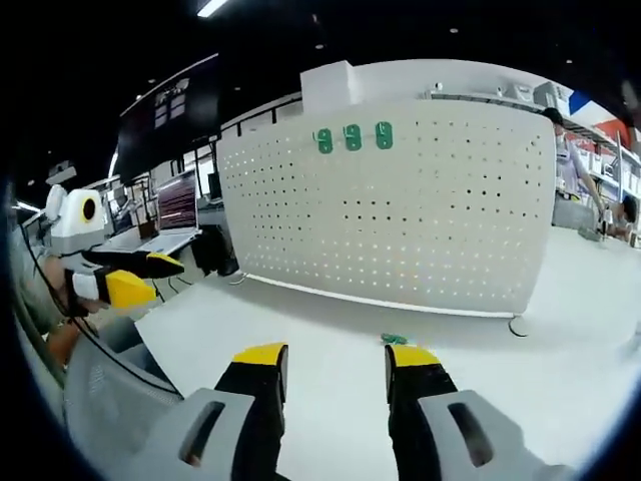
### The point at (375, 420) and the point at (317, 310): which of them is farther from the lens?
the point at (317, 310)

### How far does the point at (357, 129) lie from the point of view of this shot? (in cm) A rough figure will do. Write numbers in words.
thirty centimetres

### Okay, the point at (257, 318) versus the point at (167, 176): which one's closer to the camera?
the point at (257, 318)

